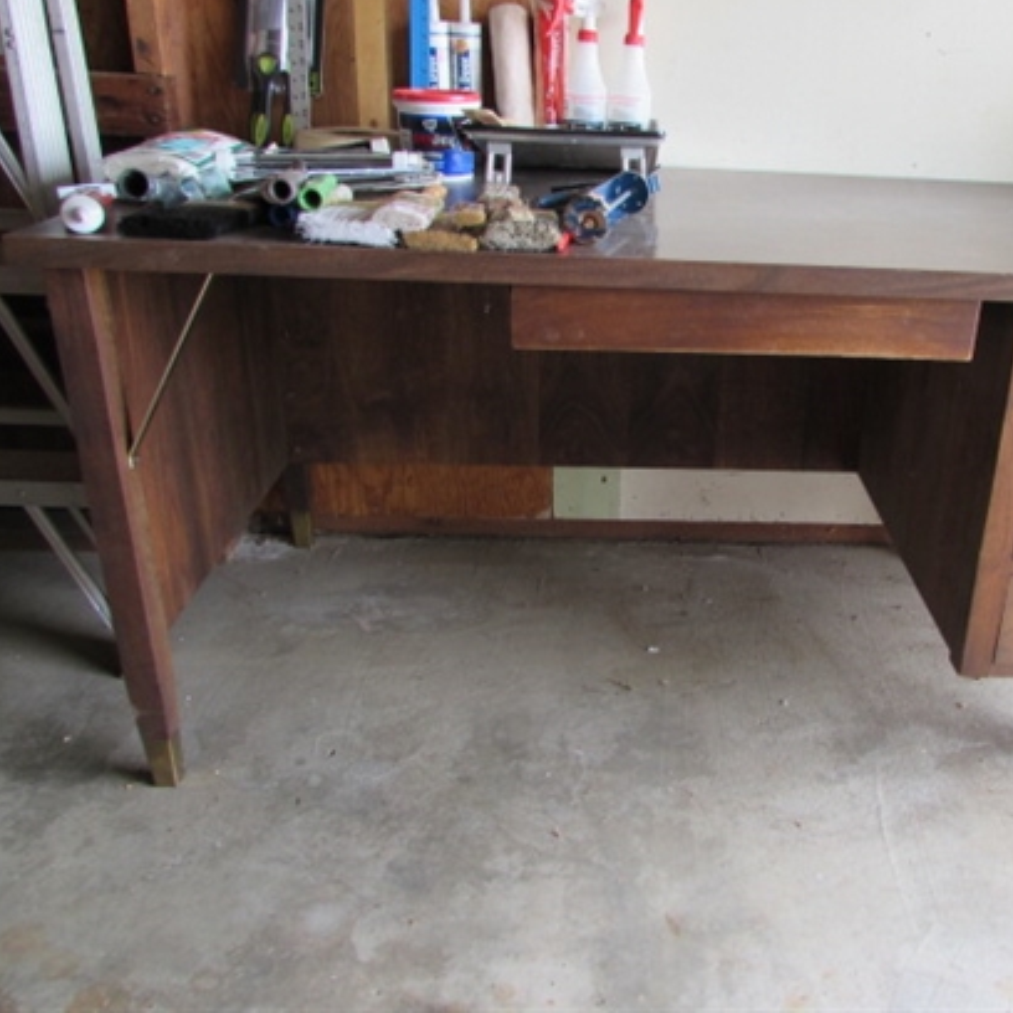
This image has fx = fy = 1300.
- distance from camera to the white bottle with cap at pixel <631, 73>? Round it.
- around 2.2 m
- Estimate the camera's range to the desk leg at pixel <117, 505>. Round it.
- around 1.8 m
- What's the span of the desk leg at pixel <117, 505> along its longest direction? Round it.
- around 0.7 m
